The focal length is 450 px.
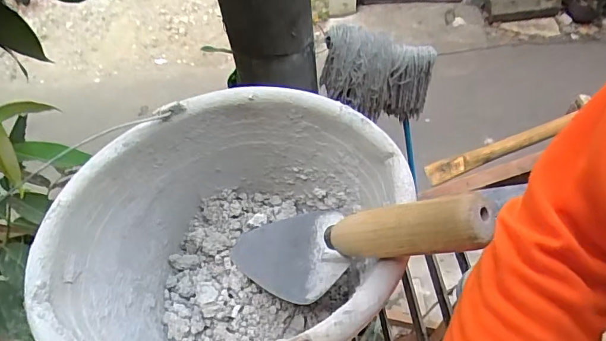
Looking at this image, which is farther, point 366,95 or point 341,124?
point 366,95

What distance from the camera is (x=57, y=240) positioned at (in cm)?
35.8

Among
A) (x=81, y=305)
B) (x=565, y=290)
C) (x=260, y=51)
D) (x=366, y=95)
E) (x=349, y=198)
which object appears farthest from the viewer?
(x=366, y=95)

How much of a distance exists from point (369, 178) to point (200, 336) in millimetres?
230

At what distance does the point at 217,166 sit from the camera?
478 millimetres

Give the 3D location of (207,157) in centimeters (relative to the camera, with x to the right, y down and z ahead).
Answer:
(-9.8, -1.4, 45.9)

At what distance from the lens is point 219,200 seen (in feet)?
1.659

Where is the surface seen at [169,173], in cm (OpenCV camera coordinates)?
(-13.2, 0.3, 44.5)

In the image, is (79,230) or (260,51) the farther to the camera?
(260,51)

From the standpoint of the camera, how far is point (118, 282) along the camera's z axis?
1.389ft

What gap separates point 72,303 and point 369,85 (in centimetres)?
109.2

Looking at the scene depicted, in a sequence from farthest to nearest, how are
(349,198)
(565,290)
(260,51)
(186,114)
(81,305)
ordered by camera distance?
(260,51), (349,198), (186,114), (81,305), (565,290)

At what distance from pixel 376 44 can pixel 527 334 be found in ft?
3.540

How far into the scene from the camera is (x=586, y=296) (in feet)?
0.947

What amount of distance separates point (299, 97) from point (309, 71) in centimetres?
93.7

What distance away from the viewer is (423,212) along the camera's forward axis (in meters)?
0.275

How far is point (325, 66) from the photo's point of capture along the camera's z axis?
1.292 metres

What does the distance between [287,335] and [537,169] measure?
27.6 cm

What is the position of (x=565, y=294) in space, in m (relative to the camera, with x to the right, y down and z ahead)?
(0.169, 0.080, 0.288)

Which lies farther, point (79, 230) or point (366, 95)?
point (366, 95)

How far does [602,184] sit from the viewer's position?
0.889 feet

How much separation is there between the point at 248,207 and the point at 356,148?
0.161 meters

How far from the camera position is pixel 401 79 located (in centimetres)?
133.5
